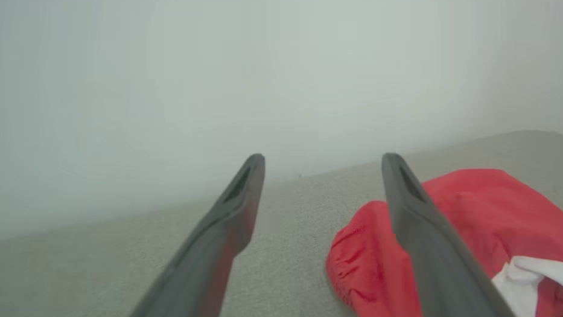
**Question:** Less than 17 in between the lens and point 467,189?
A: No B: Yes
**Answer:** B

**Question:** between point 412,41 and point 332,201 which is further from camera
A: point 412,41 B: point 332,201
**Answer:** A

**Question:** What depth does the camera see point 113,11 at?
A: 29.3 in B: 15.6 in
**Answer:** B

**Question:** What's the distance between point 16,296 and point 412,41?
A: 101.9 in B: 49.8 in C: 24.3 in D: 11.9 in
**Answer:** C

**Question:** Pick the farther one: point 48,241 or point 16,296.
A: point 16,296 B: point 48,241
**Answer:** B

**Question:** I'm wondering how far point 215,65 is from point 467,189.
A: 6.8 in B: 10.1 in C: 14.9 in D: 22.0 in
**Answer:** C

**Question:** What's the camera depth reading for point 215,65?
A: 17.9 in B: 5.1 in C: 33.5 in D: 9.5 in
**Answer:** A

